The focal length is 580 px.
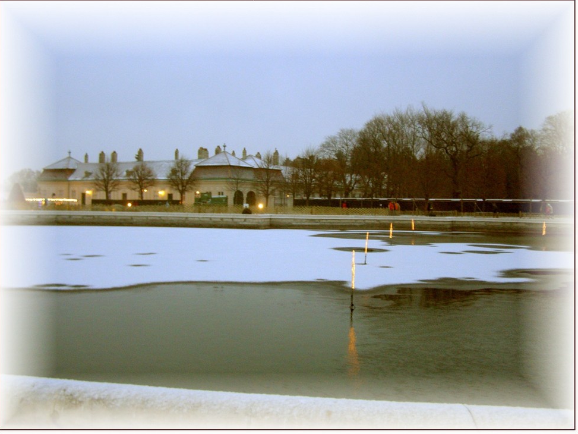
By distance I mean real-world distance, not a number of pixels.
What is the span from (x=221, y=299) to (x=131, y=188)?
60713 millimetres

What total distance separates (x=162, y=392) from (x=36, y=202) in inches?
1839

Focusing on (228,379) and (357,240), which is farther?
(357,240)

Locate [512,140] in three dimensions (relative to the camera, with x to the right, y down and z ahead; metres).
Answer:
(17.50, -6.01, 45.38)

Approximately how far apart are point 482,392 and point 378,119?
2272 inches

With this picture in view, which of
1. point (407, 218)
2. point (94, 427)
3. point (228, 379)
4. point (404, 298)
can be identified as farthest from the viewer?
point (407, 218)

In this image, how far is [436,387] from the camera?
229 inches

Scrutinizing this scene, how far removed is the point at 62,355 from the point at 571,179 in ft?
18.9

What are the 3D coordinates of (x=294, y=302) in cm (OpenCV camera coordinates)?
(9, 152, 1026)

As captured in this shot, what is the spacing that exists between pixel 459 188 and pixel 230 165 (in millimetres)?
26364

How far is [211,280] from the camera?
12.6 meters

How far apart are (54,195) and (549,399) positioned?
71036 millimetres

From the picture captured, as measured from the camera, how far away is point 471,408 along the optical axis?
4.18m

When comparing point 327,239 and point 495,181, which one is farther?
point 495,181

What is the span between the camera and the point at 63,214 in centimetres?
3753

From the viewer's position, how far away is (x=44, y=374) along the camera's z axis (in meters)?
6.06

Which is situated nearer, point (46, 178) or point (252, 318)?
point (252, 318)

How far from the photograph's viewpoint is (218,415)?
415 centimetres

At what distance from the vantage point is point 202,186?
67443mm

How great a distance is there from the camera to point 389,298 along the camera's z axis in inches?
423

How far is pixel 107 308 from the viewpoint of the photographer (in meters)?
9.49

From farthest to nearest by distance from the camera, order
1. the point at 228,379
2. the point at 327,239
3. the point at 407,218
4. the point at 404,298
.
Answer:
the point at 407,218 > the point at 327,239 > the point at 404,298 > the point at 228,379

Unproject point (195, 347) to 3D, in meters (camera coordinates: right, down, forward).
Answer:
(-1.16, 1.61, 7.17)
